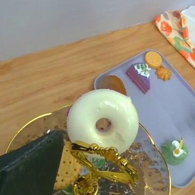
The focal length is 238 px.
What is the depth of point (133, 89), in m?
0.564
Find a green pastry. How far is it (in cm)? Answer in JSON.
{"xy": [175, 151], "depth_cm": 49.1}
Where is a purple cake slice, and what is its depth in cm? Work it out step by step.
Pixel: (138, 77)
Edge pixels: (132, 64), (150, 84)
Span in pixels = sqrt((150 - 132)^2 + (84 - 64)^2) = 27 px
Physical span: about 6.2 cm
Depth = focal length * physical span / span in pixels = 238 * 6.2 / 27 = 54.7 cm
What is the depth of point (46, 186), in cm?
12.1
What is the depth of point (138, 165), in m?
0.229
